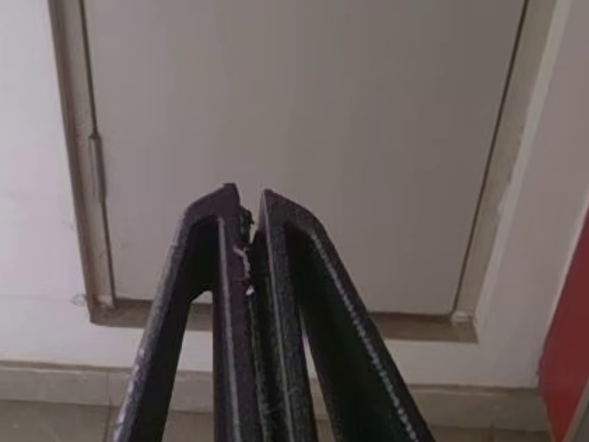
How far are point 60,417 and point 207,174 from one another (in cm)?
48.3

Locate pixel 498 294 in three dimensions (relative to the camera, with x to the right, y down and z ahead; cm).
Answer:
(27.1, 10.0, 127.8)

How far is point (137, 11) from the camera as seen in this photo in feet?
3.44

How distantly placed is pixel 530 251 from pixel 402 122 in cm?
25.0

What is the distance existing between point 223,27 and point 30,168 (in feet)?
1.01

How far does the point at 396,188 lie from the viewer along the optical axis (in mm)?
1203

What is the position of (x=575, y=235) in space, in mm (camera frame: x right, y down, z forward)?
(348, 19, 1204)

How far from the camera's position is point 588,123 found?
3.626 feet

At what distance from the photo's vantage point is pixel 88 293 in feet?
4.20

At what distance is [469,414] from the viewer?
4.627ft

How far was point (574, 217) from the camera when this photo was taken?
3.904ft

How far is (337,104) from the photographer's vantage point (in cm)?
112.5

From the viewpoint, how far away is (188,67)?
1.09 meters

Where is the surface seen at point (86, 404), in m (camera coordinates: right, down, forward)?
(-0.331, 0.290, 1.396)

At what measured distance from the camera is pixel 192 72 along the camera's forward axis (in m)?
1.09
